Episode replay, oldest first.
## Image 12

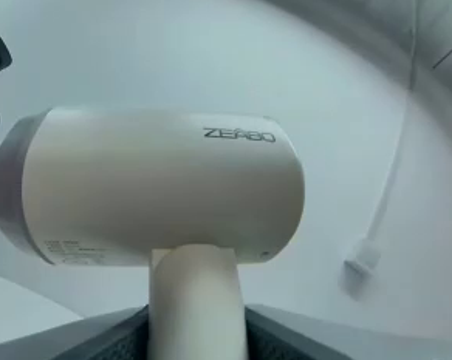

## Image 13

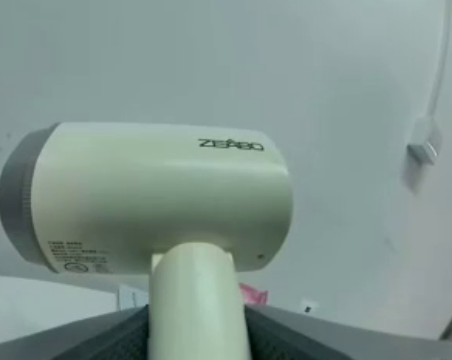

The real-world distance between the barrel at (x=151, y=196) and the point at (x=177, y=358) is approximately 5.8 cm.
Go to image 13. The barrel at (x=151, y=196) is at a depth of 8.4 cm.
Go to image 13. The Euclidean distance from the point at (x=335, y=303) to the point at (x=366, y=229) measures 18.9 cm.
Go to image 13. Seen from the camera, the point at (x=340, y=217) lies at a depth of 46.9 cm.
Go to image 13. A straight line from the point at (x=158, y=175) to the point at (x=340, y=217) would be 47.1 cm long.
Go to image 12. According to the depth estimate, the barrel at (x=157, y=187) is 9.3 cm from the camera.
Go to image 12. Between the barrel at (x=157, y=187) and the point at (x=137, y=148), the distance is 1.9 cm.
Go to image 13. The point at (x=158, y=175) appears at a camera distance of 8.6 cm.
